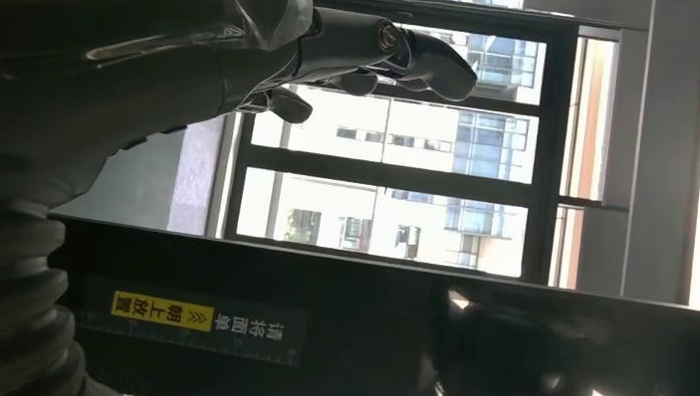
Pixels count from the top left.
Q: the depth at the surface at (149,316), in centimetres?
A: 36.4
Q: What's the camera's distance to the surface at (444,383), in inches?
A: 13.0
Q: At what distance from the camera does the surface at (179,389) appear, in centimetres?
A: 35.7
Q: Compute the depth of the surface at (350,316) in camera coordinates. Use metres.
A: 0.339
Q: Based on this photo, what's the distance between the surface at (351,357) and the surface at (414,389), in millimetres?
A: 54
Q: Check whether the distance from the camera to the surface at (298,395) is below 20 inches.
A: Yes
